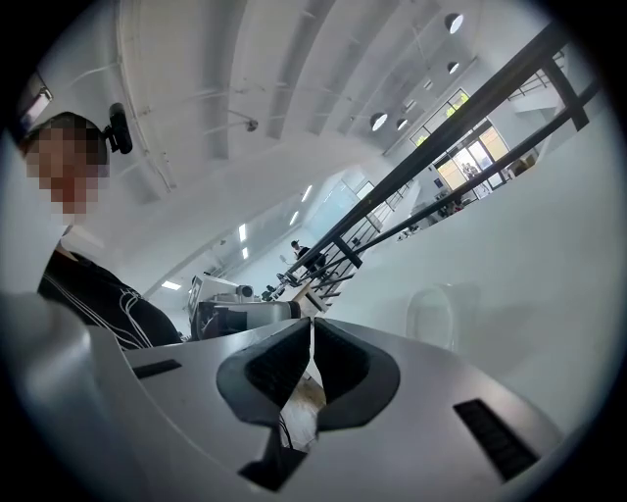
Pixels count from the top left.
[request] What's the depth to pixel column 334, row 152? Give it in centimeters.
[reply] 492.5 cm or so.
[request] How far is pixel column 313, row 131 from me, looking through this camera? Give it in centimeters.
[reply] 444.7 cm or so.
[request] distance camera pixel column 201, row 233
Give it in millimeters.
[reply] Looks like 2419 mm.
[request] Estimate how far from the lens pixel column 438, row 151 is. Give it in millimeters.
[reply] I'd estimate 435 mm.
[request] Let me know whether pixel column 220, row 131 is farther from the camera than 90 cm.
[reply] Yes.
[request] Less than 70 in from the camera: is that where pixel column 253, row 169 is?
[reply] No.
